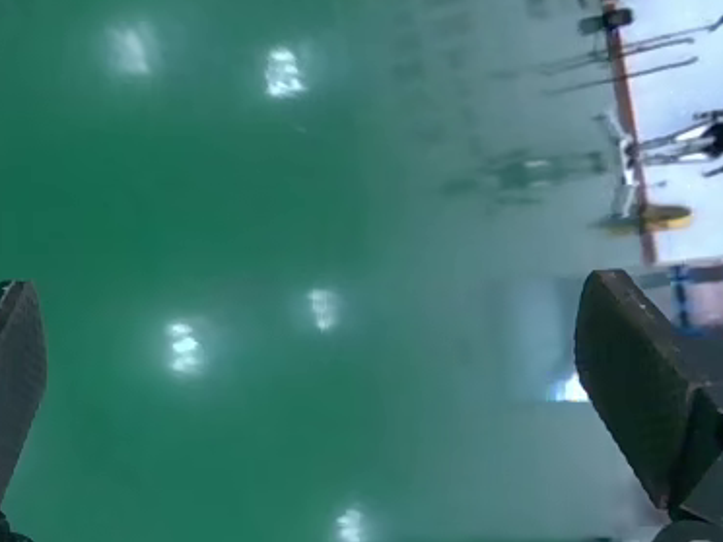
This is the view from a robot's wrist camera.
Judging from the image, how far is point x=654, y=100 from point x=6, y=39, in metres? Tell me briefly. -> The straight-line distance between point x=654, y=100 and point x=6, y=39 is 4.06 m.
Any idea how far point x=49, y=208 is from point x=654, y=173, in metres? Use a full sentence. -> The vector from point x=49, y=208 to point x=654, y=173 has a length of 4.03 m.
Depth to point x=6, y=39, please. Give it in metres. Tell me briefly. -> Looking through the camera, point x=6, y=39 is about 0.57 m away.
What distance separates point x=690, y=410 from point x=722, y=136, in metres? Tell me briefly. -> The distance from point x=690, y=410 to point x=722, y=136 is 4.41 m.
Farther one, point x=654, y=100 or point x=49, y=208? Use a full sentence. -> In terms of distance to the camera, between point x=654, y=100 and point x=49, y=208 the larger belongs to point x=654, y=100.
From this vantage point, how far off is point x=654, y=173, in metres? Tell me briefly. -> Point x=654, y=173 lies at roughly 4.26 m from the camera.
